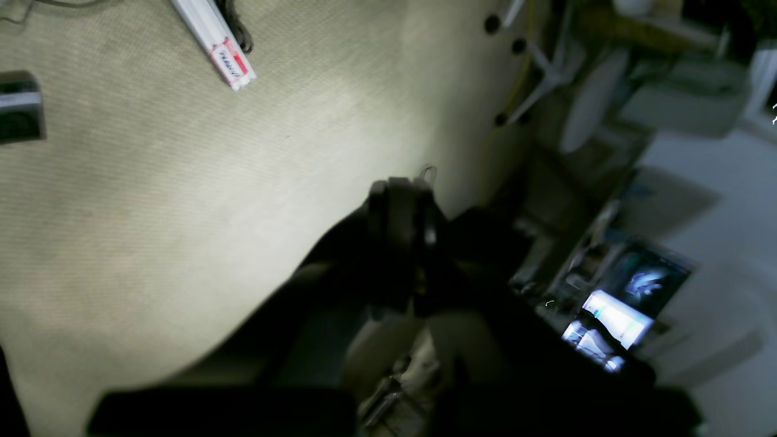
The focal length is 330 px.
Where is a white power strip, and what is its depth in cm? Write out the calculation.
Location: (215, 45)
Edge pixels: (202, 46), (230, 29)
Size in the image = sqrt((230 - 202)^2 + (46 - 29)^2) = 33 px
True size: about 6.8 cm
Depth = focal length * true size / size in the image = 330 * 6.8 / 33 = 68.0 cm
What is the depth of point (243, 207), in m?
0.95
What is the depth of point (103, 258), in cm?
75.1
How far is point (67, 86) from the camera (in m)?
0.57
